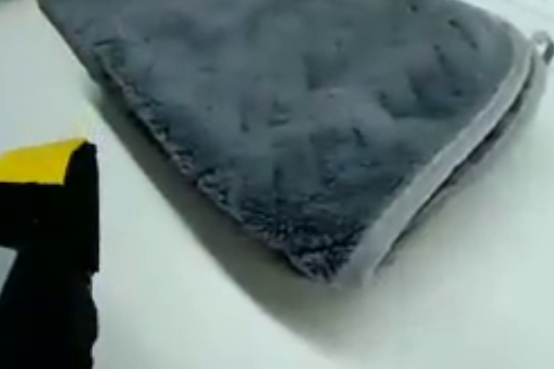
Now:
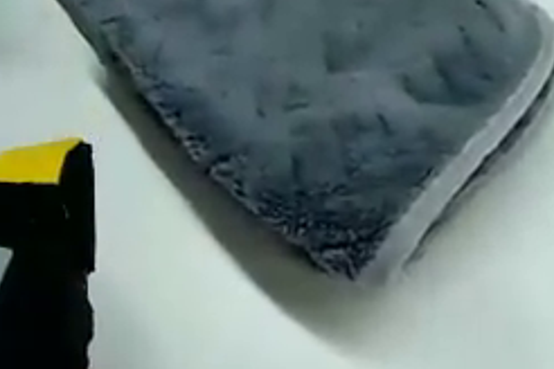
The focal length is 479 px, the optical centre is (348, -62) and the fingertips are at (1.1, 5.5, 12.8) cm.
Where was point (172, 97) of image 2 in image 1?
[161, 114]
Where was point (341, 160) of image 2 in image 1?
[318, 171]
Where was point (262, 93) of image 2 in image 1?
[246, 109]
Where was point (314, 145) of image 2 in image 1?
[293, 156]
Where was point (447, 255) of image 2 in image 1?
[417, 262]
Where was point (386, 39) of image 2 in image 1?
[364, 57]
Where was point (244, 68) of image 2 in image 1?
[229, 85]
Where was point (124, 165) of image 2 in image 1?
[118, 178]
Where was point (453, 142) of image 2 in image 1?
[424, 153]
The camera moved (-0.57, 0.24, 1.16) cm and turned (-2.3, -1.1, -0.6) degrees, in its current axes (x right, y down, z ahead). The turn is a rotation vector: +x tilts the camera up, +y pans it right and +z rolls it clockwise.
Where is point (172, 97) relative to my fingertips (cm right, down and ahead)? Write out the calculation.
Match in image 1: (161, 114)
Lens distortion: too large to triangulate
Depth by eye ≈ 17.0 cm
Right of the camera ≈ -6.9 cm
Down from the camera ≈ 6.2 cm
Offset = (right, down, depth) − fingertips = (-6.9, 6.2, 17.0) − (1.1, 5.5, 12.8) = (-8.0, 0.7, 4.2) cm
Between the fingers? no
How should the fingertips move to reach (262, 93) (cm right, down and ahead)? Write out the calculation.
Match in image 1: (246, 109)
Lens distortion: too large to triangulate
Depth by eye ≈ 16.2 cm
Right of the camera ≈ -3.1 cm
Down from the camera ≈ 5.5 cm
Offset = (right, down, depth) − fingertips = (-3.1, 5.5, 16.2) − (1.1, 5.5, 12.8) = (-4.2, 0.0, 3.4) cm
Between the fingers? no
